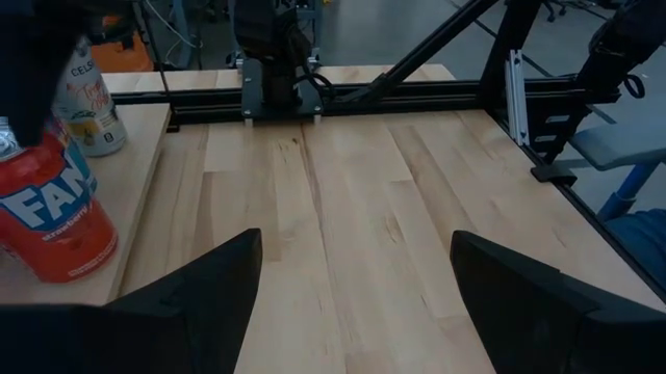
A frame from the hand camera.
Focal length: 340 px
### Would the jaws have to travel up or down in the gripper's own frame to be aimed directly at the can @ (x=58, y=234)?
down

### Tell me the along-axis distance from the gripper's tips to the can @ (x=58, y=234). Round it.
roughly 12 centimetres

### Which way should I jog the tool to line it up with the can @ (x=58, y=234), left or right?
left

